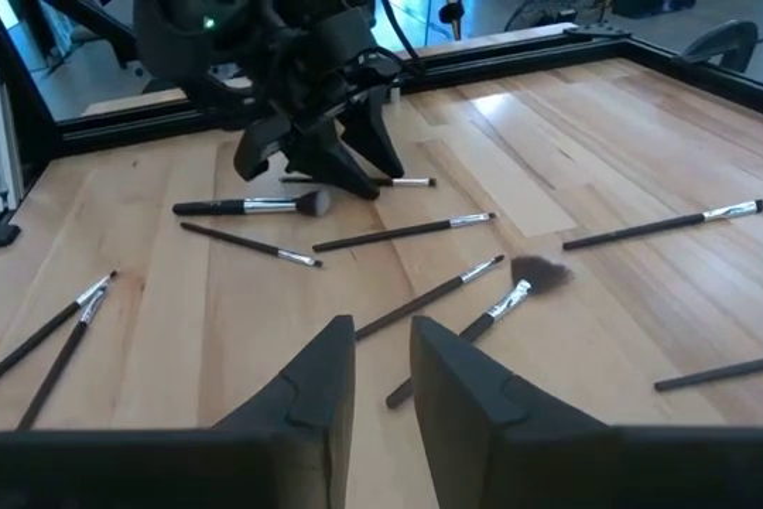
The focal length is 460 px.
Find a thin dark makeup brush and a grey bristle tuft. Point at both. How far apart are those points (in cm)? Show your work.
Thin dark makeup brush: at (61, 317), depth ≈ 31.2 cm
Grey bristle tuft: at (548, 275), depth ≈ 29.7 cm
Offset across the image ≈ 32.8 cm
Depth offset = 31.2 - 29.7 = 1.5 cm
Distance = √(offset across the image² + depth offset²) = √(32.8² + 1.5²) = 32.8 cm
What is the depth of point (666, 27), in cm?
307.2
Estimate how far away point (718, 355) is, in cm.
23.8
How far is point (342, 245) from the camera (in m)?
0.34
